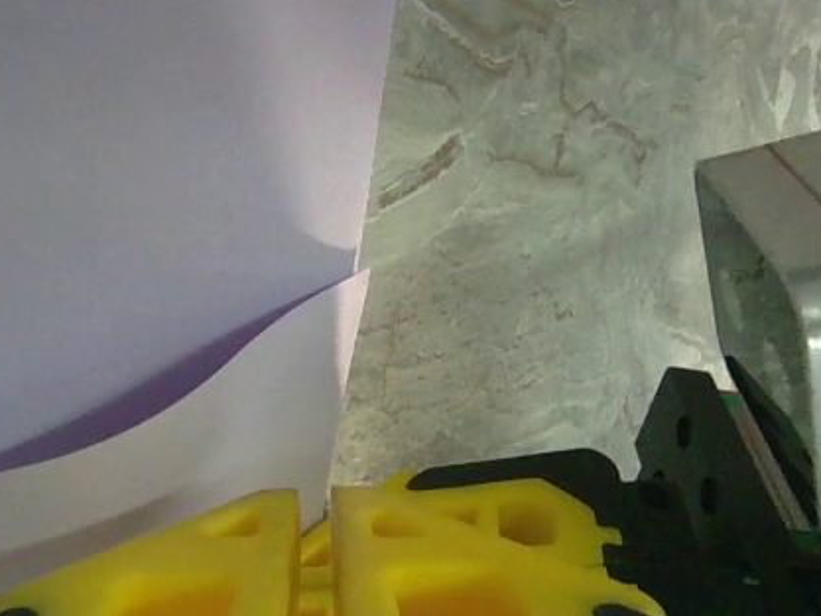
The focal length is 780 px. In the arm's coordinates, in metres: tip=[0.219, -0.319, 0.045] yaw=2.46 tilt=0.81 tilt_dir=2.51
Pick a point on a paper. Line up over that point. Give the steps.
Paper: at (254, 430)
Going straight down, the gripper lands at: (157, 420)
Gap right in the image ≈ 0.019 m
Gap up in the image ≈ -0.012 m
Image right, in the arm's axes = (cos(yaw), sin(yaw)) = (cos(2.46), sin(2.46)) = (-0.777, 0.630)
Image up, in the arm's axes = (-sin(yaw), cos(yaw)) = (-0.630, -0.777)
Move = gap right × image right + gap up × image up = 0.019 × (-0.777, 0.630) + (-0.012) × (-0.630, -0.777) = (-0.007, 0.021) m
New position = tip + move = (0.219, -0.319) + (-0.007, 0.021) = (0.212, -0.298) m
Length of the move = √((-0.007)² + 0.021²) = 0.022 m
Lined up already (within 0.02 m)? 0.022 ≥ 0.02, so no
